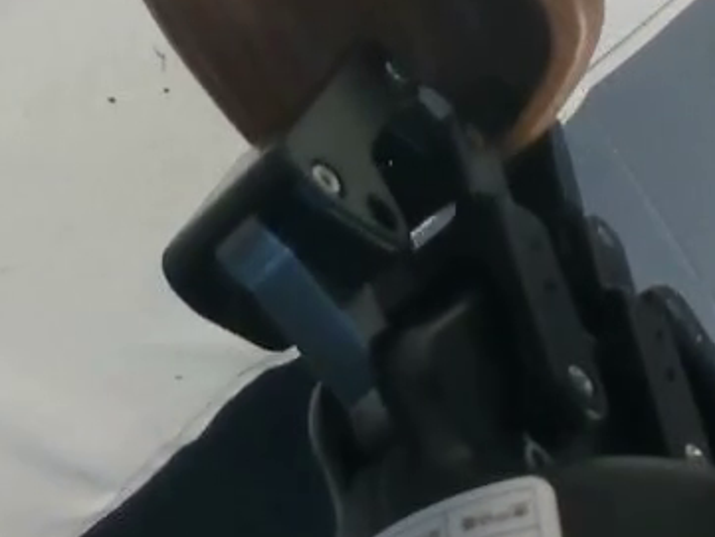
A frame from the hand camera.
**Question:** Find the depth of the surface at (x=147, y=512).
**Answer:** 1038 mm

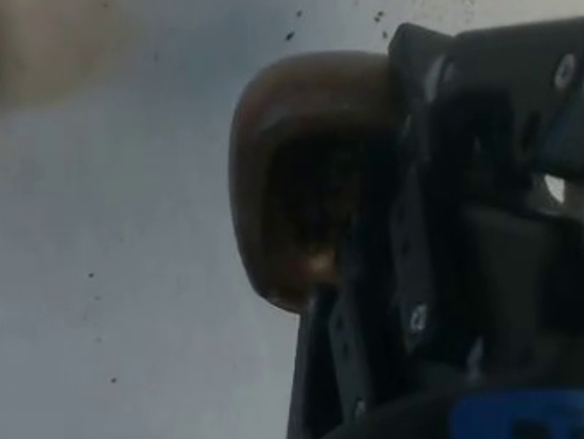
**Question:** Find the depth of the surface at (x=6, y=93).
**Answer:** 417 mm

